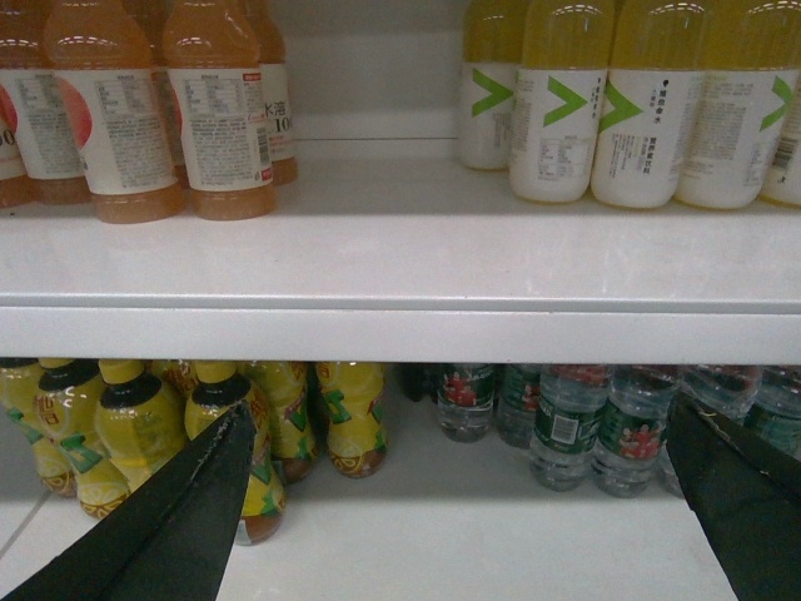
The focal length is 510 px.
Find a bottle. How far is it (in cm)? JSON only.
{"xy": [568, 34], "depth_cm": 35.1}
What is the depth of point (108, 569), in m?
0.06
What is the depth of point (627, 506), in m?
0.52
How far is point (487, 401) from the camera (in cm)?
56.7
